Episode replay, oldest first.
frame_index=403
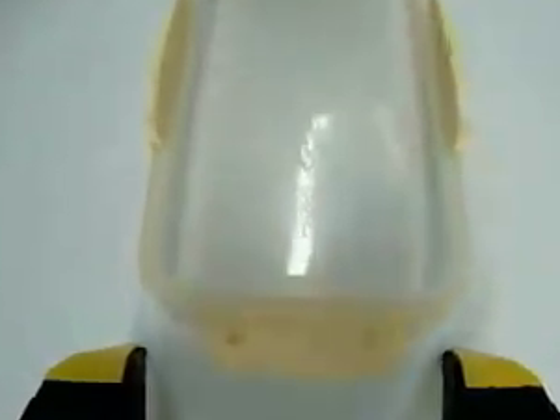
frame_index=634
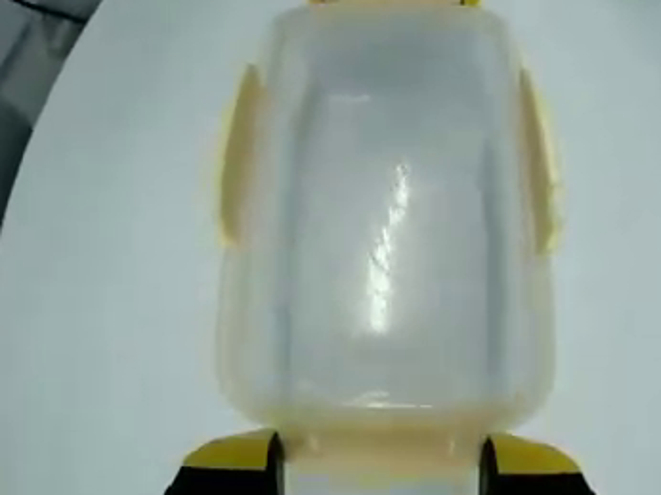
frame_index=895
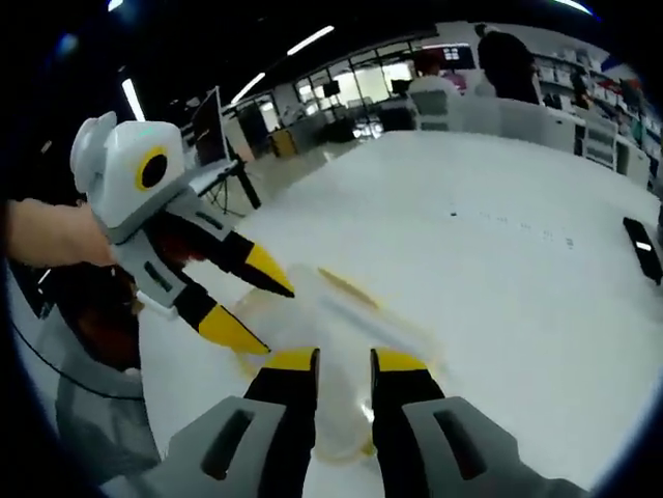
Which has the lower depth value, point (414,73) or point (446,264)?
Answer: Point (446,264).
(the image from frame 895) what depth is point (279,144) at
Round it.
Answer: 4.61 metres.
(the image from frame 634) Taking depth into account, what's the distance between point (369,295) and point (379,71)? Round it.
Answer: 0.12 metres.
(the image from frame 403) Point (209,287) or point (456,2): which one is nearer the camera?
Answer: Point (209,287).
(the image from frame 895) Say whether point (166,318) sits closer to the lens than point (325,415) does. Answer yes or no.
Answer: No.
